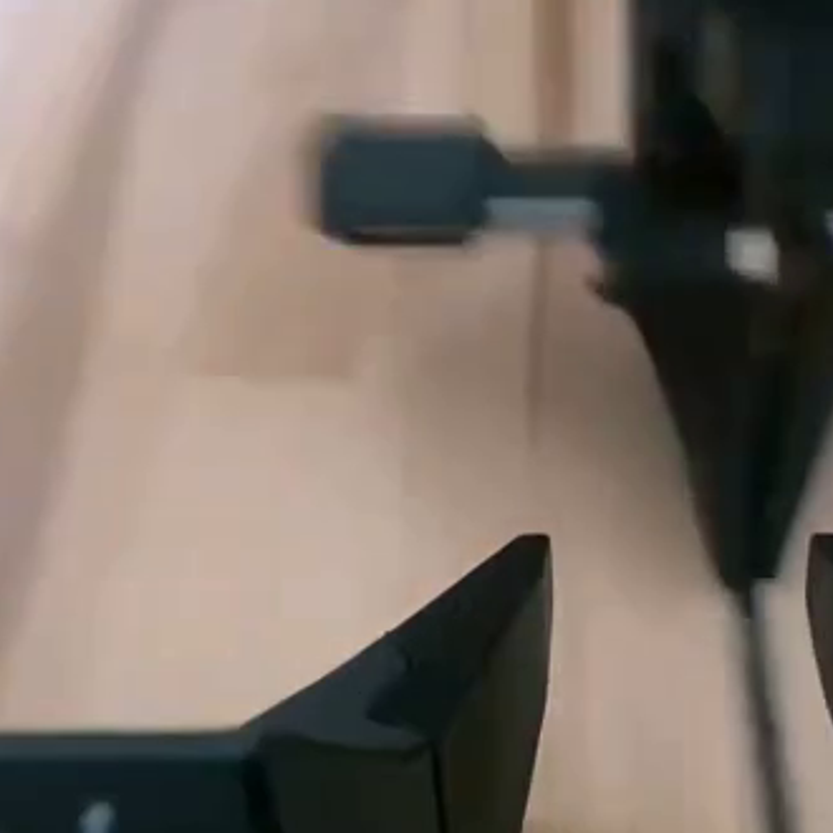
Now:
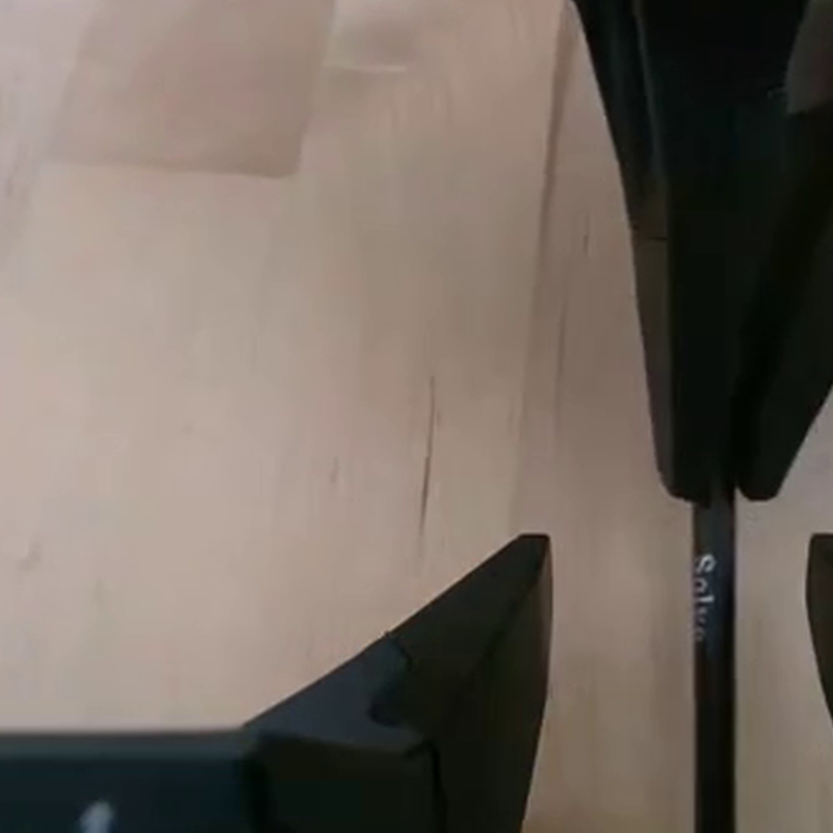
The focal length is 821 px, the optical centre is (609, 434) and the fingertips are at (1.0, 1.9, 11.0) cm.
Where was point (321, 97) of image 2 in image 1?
[366, 328]
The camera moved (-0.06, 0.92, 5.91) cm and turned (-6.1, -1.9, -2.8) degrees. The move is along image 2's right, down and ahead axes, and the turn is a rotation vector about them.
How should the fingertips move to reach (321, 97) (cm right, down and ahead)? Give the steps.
Match in image 1: (366, 328)
Lens distortion: small
Corrected for the turn = (366, 328) rotated by (6.1, 1.9, 2.8) degrees = (398, 228)
Parallax in y = 228 - 97 = 131 px
Pixels from centre = 228 - 434 = -206 px
Depth = (focal length × move down - pixels from centre × move ahead) / parallax = (821 × 0.92 - (-206) × 5.91) / 131 = (755.32 - (-1217.46)) / 131 = 1972.78 / 131 = 15.1 cm
Right of the camera = (x - centre x) × depth / focal length = (321 - 609) × 15.1 / 821 = -5.3 cm
Down from the camera = (y - centre y) × depth / focal length = (97 - 434) × 15.1 / 821 = -6.2 cm
From the fingertips = (right, down, depth) - fingertips = (-5.3, -6.2, 15.1) - (1.0, 1.9, 11.0) = (-6.3, -8.1, 4.1) cm
Between the fingers? no
